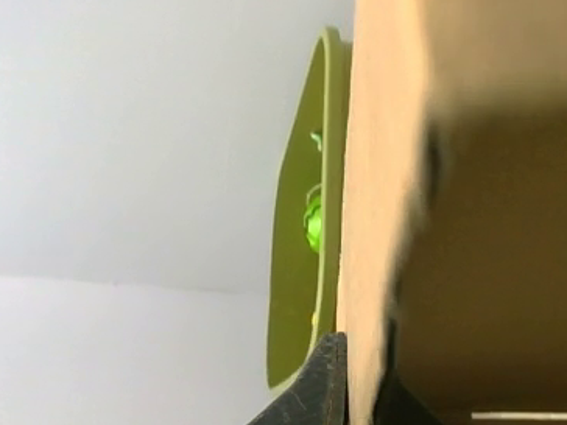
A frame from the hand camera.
depth order pixel (304, 190) vs pixel (207, 274) - farther - pixel (207, 274)
depth reading for pixel (45, 396) - 84 cm
pixel (220, 70) z distance from camera - 64 cm
deeper object, pixel (334, 162) vs pixel (195, 379) - pixel (195, 379)
pixel (264, 277) camera distance - 94 cm
